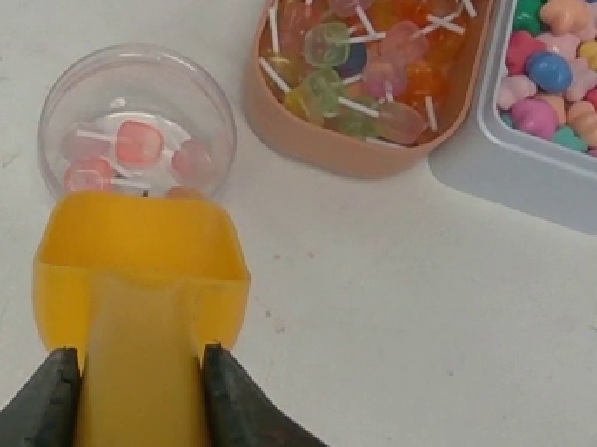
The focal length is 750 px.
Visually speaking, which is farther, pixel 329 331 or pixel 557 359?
pixel 557 359

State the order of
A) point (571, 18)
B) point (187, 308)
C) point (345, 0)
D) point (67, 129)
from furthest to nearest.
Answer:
point (571, 18), point (345, 0), point (67, 129), point (187, 308)

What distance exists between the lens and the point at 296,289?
1.193ft

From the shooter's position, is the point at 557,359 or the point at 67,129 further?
the point at 557,359

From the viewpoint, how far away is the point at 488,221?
39.8 cm

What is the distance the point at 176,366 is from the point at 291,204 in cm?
25.0

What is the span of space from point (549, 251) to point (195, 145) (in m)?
0.182

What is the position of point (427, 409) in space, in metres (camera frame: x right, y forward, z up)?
(0.058, 0.362, -0.087)

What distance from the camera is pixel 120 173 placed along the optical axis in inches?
13.76

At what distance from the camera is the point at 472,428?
0.364 m

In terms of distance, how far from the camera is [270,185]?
376 millimetres

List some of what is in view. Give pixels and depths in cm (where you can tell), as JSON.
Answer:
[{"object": "candies", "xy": [594, 40], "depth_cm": 42.5}, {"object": "small clear jar", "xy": [136, 127]}, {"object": "orange scoop", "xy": [141, 284], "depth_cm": 15.7}]

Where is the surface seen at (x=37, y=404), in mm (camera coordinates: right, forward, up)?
(-38, 103, -26)

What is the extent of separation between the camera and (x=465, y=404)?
1.203 feet

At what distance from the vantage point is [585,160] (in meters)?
0.348

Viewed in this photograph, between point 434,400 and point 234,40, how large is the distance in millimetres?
204

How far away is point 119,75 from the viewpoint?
0.371 m

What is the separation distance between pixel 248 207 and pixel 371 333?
84 mm
